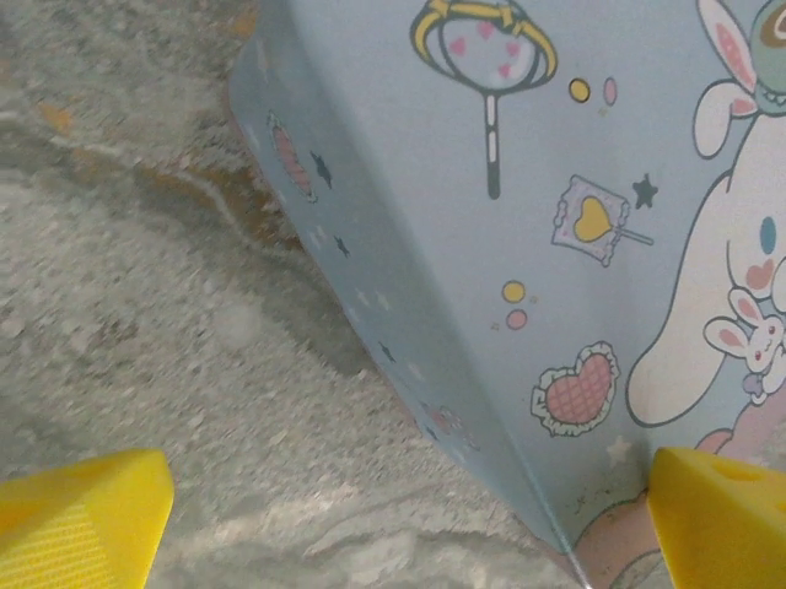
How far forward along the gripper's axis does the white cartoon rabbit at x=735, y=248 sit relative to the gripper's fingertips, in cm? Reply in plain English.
To be level with the white cartoon rabbit at x=735, y=248, the gripper must still advance 1.7 cm.
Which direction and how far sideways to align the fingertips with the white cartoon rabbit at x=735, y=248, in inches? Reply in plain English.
In the left-right direction, the white cartoon rabbit at x=735, y=248 is displaced from the claw by 2.5 in right.
